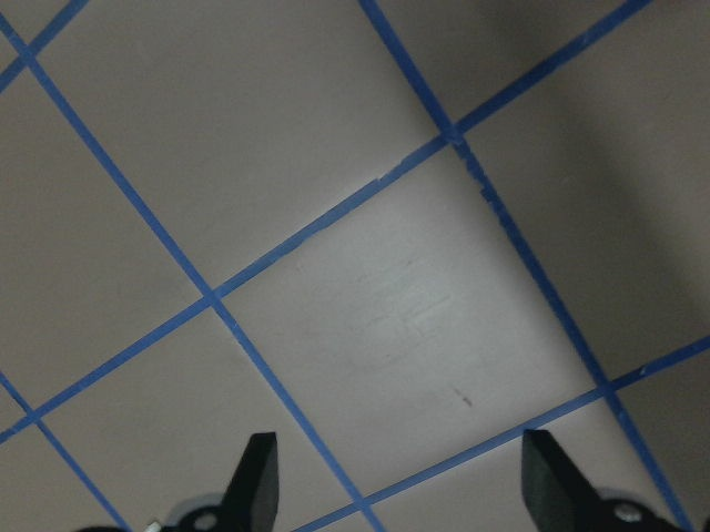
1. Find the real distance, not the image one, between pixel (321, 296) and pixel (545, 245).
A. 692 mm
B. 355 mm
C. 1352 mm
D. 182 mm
D. 182 mm
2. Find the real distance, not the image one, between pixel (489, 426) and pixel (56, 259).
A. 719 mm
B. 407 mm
B. 407 mm
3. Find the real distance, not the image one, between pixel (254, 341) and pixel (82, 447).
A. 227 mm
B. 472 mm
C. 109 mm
A. 227 mm
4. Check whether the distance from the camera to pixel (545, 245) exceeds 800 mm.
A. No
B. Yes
A. No
